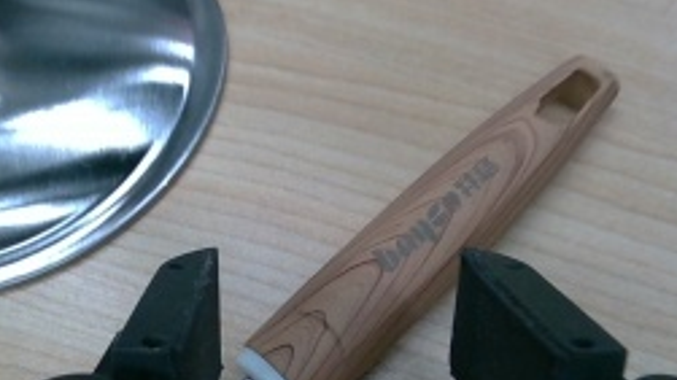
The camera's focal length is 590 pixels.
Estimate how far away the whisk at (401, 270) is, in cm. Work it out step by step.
Real size ≈ 2.3 cm
Edges: (363, 230), (434, 304)
Size in the image = √((434 − 363)² + (304 − 230)²) = 103 px
Depth = focal length × real size ÷ size in the image = 590 × 2.3 ÷ 103 = 13.2 cm
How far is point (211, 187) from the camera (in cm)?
15.8
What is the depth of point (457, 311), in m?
0.097
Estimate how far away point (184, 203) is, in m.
0.156
